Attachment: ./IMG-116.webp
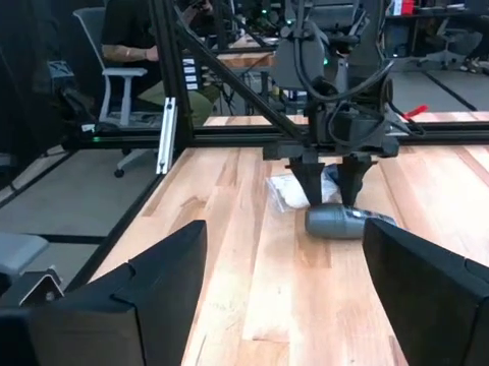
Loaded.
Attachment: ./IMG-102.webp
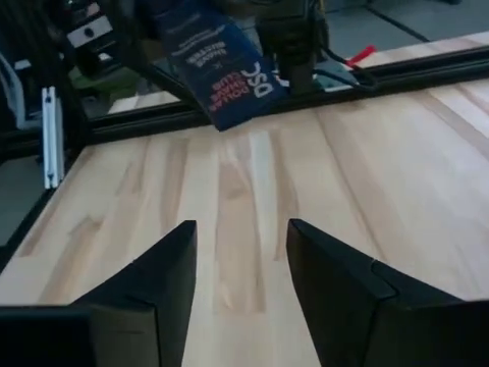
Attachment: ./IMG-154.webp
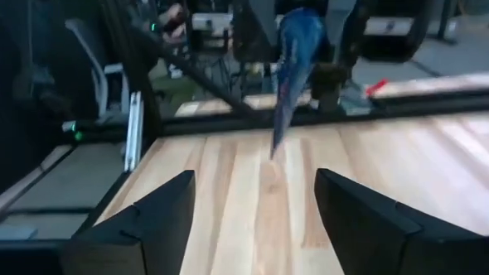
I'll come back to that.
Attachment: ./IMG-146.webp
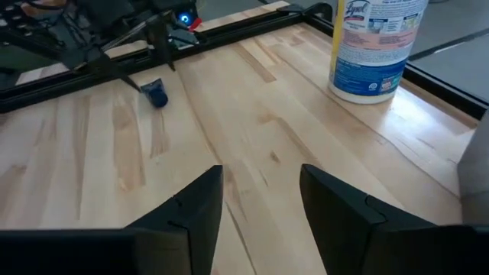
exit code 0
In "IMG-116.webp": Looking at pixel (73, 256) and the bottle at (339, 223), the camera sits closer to the bottle at (339, 223).
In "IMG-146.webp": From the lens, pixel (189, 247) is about two inches away.
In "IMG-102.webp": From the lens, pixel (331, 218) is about thirteen inches away.
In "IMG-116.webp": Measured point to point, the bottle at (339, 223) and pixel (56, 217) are eighty inches apart.
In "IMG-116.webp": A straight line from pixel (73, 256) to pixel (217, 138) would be fifty-three inches long.
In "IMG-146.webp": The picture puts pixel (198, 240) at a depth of three inches.
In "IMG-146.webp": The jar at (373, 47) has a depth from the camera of thirteen inches.
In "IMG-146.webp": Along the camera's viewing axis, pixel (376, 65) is thirteen inches out.
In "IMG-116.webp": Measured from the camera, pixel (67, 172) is one hundred inches away.
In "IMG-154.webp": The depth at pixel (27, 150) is eighty-six inches.
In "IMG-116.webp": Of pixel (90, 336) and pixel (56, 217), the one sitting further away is pixel (56, 217).
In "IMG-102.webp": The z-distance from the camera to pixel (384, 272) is three inches.
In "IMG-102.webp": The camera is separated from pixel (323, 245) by three inches.
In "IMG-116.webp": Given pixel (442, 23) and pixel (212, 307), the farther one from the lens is pixel (442, 23).
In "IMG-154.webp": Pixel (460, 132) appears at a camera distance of eighteen inches.
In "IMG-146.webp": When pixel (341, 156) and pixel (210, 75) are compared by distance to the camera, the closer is pixel (341, 156).
